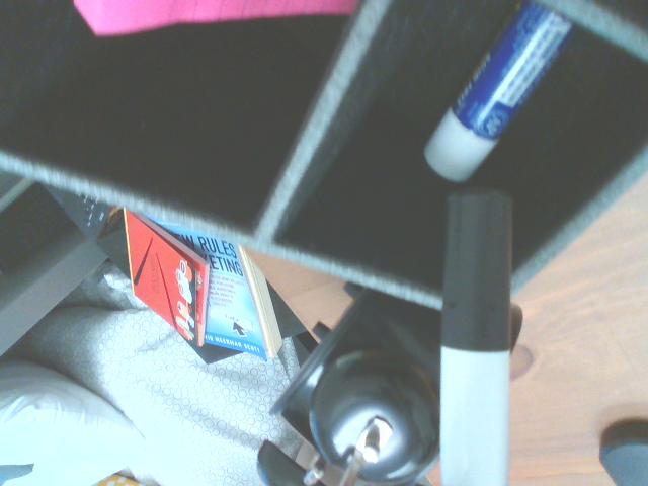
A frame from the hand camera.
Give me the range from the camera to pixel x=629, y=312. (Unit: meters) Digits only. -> 0.258
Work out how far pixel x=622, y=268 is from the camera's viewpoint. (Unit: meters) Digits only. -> 0.247
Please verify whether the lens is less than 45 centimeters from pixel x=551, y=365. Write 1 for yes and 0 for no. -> 1
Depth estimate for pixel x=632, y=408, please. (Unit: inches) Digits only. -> 11.6
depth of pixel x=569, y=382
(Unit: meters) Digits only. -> 0.294
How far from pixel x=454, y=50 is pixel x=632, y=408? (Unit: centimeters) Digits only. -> 18.9
